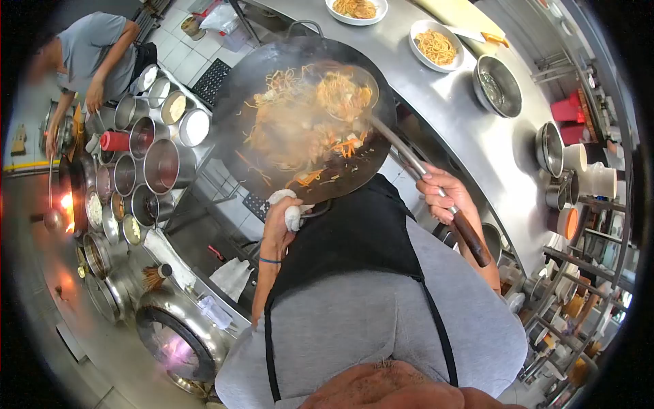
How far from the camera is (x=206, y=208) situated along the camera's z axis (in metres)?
1.266

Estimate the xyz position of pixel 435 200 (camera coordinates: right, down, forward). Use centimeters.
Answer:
(19.3, 0.6, 32.8)

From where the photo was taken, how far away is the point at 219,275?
0.694 meters

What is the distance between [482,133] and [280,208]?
684 mm

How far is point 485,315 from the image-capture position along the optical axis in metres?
0.157

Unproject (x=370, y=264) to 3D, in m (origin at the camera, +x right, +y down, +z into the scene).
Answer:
(0.059, 0.087, 0.257)

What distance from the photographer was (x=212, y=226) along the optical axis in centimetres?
107.5

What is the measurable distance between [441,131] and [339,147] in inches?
12.69

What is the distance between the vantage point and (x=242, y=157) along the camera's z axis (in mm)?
465

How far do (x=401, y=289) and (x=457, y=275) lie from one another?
8.5 centimetres

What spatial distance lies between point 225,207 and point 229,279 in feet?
2.732

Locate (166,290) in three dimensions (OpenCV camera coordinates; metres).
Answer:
(-0.671, 0.397, 0.641)

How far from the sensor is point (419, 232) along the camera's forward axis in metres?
0.312

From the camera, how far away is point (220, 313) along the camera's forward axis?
1.872 ft

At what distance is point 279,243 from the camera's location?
1.348 ft

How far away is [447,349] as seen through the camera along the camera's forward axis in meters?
0.135

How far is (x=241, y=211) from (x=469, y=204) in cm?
138.4

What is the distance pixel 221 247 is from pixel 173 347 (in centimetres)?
60.6
